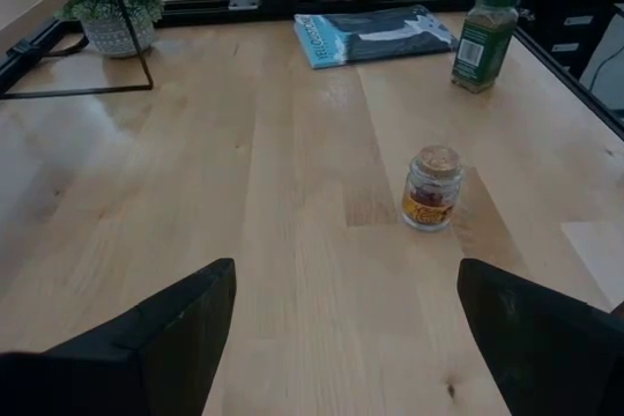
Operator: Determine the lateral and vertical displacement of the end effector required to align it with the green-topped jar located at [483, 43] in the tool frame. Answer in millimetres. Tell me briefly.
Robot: Go 175 mm to the right and 91 mm up.
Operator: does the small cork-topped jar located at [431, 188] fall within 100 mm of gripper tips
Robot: no
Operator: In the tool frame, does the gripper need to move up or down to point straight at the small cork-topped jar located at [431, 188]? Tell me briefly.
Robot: Go down.
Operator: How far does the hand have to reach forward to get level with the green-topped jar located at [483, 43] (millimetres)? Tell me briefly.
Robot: About 353 mm.
